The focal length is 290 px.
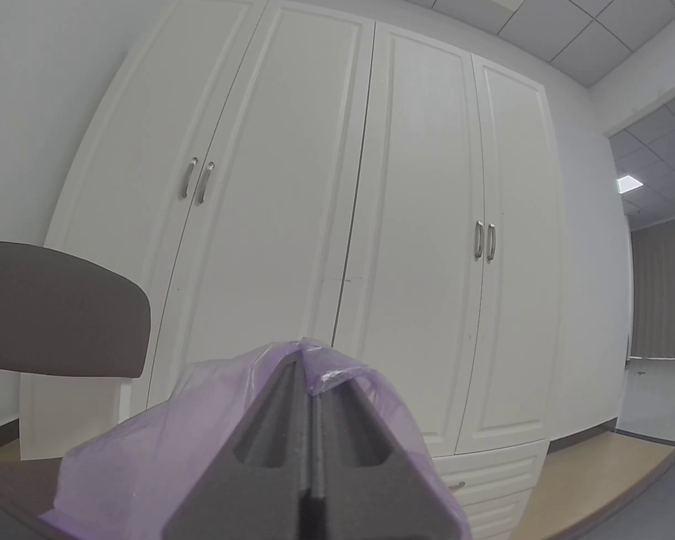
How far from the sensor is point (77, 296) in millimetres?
375

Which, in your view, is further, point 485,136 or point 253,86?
point 485,136

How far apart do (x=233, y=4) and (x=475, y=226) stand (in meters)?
1.092

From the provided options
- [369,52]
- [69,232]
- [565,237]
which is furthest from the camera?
[565,237]

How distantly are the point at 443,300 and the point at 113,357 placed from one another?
754mm

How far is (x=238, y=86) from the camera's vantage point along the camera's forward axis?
660 mm

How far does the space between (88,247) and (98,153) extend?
26.4 cm

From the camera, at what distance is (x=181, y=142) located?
2.035ft

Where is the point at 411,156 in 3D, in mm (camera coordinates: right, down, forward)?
(214, -311, 753)

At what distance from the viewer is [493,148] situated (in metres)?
0.825

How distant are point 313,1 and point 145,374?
215.5 centimetres

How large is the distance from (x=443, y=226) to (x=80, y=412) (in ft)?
3.500

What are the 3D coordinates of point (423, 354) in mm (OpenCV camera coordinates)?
(218, 218, 723)

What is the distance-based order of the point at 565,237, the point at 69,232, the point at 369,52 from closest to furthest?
1. the point at 69,232
2. the point at 369,52
3. the point at 565,237

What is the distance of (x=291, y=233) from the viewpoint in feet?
2.197

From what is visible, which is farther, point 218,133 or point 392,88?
point 392,88

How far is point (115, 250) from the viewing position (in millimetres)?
575

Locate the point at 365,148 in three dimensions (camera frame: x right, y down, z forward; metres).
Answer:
(0.080, -0.324, 0.724)

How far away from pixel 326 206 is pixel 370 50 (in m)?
0.575

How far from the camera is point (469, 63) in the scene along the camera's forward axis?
2.777ft

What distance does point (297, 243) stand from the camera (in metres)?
0.671

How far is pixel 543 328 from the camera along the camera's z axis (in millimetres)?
816
